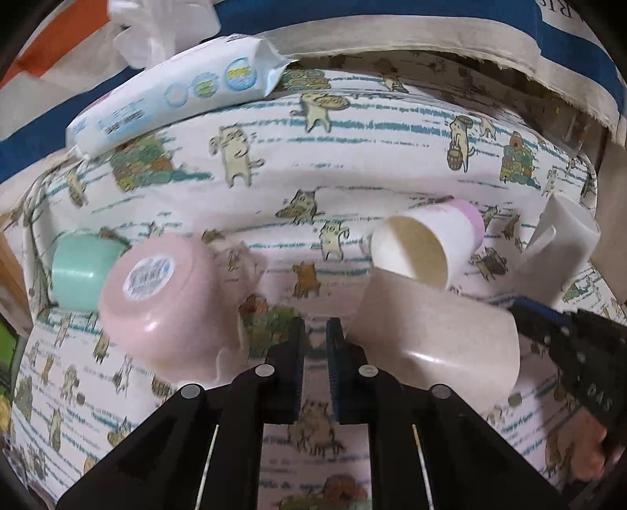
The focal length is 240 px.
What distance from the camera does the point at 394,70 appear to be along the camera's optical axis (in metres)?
0.245

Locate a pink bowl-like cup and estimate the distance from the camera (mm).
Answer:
(165,298), 101 mm

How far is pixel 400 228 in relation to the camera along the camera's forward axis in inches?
7.31

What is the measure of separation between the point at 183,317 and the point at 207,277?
2.5 cm

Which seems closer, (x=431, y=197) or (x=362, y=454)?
(x=362, y=454)

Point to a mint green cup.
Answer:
(78, 271)

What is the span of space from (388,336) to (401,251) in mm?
103

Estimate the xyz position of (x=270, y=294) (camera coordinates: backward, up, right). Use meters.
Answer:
(-0.213, -0.029, -0.038)

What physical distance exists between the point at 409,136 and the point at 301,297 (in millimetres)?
169

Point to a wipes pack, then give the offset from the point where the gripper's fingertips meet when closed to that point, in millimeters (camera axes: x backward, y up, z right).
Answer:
[173, 90], offset (9, 161, -103)

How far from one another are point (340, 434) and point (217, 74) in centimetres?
26.1

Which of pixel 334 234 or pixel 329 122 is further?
pixel 334 234

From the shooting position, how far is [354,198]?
8.43 inches

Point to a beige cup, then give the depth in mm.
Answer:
(435, 337), 102 mm

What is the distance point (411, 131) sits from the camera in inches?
6.65

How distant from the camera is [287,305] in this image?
204 millimetres

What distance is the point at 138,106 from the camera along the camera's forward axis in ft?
0.391

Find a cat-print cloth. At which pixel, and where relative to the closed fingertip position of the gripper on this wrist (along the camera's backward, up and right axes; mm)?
(353,149), offset (-44, 123, 32)

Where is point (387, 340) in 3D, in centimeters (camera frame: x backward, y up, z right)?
(-10.5, -3.7, 3.5)

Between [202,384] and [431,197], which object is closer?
[202,384]

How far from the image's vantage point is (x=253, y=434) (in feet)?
0.162

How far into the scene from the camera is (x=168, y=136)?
0.507 ft
